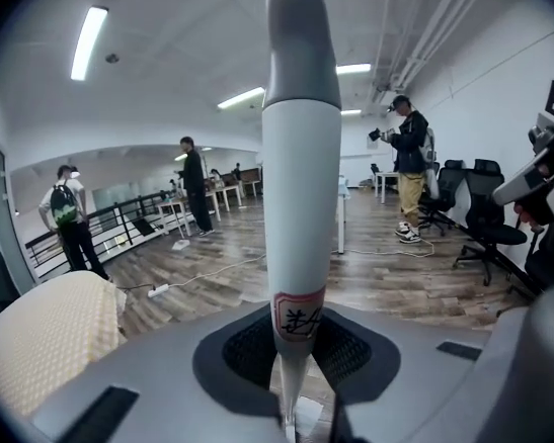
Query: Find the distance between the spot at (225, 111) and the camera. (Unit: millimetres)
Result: I'd estimate 4387 mm.
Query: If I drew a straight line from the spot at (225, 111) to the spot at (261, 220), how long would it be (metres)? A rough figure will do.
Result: Close to 4.05 m.
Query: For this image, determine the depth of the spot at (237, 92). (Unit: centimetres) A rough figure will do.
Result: Depth: 362 cm.
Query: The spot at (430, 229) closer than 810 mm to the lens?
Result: No
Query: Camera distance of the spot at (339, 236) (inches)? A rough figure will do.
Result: It's 60 in away.
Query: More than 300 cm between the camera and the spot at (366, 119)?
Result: Yes
